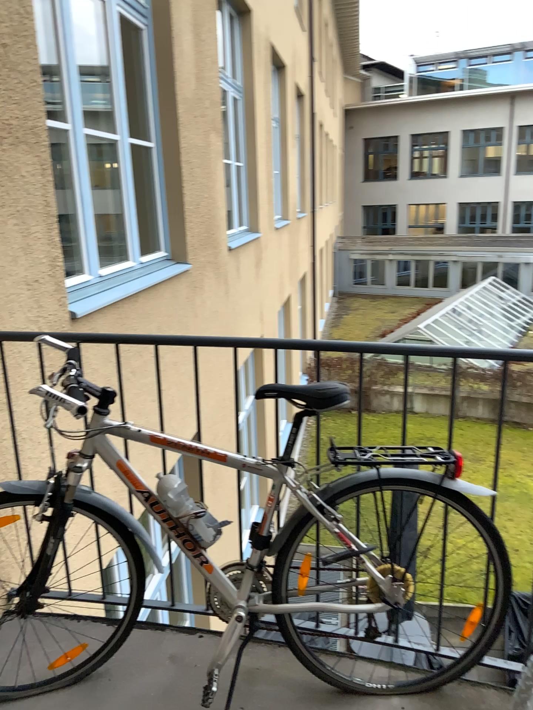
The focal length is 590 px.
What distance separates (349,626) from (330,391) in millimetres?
805

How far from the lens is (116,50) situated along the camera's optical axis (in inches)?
149

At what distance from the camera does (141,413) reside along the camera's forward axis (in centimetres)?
359

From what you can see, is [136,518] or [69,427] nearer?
[136,518]

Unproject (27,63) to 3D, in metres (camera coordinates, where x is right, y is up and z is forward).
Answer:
(-0.88, 1.05, 2.19)

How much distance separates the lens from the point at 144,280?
3627mm

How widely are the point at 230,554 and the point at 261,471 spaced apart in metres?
0.30

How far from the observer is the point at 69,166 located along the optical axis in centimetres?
305

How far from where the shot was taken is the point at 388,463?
5.61ft

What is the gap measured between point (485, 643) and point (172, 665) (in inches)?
37.3

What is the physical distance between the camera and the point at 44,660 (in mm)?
1877

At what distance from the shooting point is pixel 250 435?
1823 millimetres

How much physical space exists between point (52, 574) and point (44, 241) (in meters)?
1.26

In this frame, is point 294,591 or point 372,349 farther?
point 294,591

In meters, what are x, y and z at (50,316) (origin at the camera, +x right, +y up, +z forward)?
(-0.88, 0.13, 2.40)

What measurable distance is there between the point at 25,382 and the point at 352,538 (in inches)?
51.8

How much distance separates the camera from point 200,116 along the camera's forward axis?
4680 mm

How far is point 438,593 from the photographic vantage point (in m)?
1.72

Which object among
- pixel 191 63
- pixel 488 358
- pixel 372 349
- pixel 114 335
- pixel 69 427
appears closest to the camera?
pixel 488 358

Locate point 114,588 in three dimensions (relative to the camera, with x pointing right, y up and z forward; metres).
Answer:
(-0.51, -0.81, 1.97)

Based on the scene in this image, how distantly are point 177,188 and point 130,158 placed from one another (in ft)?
1.59

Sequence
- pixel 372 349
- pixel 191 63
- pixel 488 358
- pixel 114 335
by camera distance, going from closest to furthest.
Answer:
pixel 488 358 → pixel 372 349 → pixel 114 335 → pixel 191 63

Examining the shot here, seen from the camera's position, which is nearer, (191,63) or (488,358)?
(488,358)
